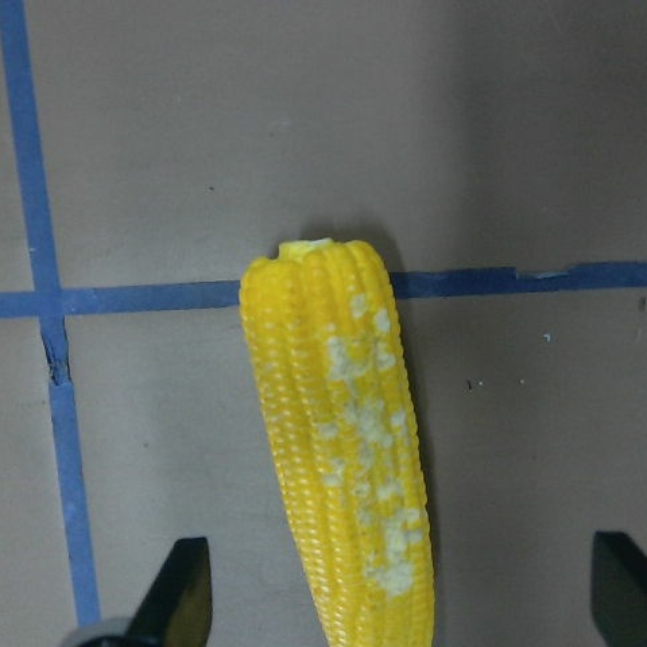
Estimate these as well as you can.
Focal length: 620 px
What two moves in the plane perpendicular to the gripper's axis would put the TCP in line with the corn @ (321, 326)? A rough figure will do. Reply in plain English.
The gripper is lined up with the corn @ (321, 326) once it moves 1 in left and 2 in up.
